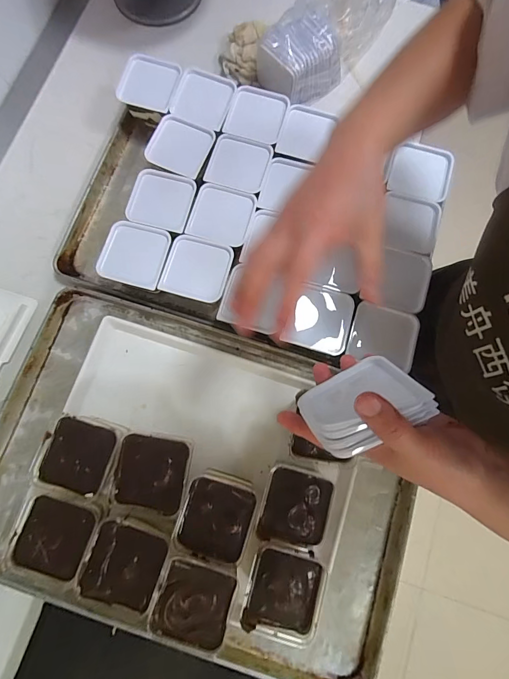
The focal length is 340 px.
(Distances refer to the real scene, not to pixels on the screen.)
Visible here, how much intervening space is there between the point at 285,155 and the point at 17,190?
46.6cm

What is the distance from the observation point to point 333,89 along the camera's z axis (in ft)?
2.096

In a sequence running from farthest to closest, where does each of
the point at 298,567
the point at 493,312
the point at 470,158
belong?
the point at 470,158 > the point at 298,567 > the point at 493,312

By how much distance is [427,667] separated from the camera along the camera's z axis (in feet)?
5.291

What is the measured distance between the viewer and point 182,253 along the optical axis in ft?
1.694

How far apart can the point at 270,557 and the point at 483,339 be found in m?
0.362

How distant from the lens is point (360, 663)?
0.498m

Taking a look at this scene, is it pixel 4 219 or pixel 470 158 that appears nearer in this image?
pixel 4 219

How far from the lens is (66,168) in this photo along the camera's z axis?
608mm

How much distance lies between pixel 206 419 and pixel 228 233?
286mm

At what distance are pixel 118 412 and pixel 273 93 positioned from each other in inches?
22.75

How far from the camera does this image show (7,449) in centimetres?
53.9

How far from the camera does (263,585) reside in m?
0.447

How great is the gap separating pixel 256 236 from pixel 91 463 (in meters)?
0.383

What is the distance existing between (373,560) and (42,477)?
18.27 inches

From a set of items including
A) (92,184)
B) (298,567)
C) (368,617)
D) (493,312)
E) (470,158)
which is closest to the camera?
(493,312)

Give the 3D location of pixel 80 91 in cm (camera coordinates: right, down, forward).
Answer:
(-32.1, -46.1, 60.5)

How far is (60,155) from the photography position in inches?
23.75

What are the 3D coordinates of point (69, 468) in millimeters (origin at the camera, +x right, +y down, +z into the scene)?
(-233, 159, 464)

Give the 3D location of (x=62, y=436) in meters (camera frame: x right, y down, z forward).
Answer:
(-0.247, 0.121, 0.468)

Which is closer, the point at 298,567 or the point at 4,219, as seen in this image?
the point at 298,567

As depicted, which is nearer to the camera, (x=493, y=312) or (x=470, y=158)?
(x=493, y=312)

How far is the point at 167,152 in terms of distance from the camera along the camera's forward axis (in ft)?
1.763
